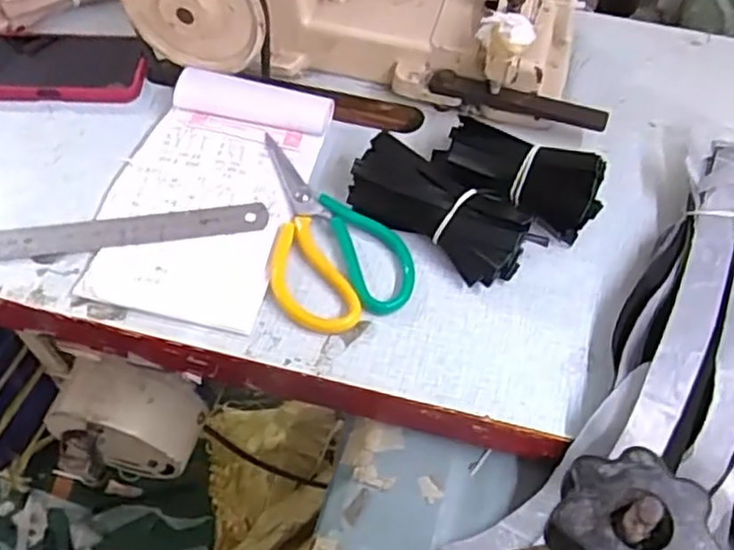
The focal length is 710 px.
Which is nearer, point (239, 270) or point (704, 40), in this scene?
point (239, 270)

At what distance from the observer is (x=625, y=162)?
63.8cm

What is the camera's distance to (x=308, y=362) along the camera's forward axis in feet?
1.61

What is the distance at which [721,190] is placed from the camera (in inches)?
21.31

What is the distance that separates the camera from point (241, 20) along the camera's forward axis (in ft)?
1.91

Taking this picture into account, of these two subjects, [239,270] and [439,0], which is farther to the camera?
[439,0]

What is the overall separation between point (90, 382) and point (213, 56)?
0.970 ft

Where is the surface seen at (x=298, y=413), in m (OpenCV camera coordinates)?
(-0.095, 0.192, 0.982)

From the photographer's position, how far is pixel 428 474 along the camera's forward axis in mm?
506

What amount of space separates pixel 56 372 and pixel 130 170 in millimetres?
579

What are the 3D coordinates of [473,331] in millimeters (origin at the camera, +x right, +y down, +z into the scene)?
(77, 41, 510)

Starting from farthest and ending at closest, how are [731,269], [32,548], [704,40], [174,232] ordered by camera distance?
[32,548] > [704,40] > [174,232] > [731,269]

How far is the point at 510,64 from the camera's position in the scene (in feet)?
1.93

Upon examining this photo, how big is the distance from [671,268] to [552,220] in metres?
0.09

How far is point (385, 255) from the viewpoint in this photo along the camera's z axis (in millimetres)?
541

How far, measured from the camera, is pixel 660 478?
0.20 m

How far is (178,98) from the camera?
0.62m

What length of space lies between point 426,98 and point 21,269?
0.37m

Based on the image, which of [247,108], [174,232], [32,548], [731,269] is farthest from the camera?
[32,548]

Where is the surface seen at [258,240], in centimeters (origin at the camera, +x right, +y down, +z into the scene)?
(-8.3, -2.6, 54.8)

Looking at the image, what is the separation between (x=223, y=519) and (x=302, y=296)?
26.70 inches

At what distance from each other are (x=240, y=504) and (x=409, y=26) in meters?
0.75

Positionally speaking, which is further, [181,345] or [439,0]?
[439,0]
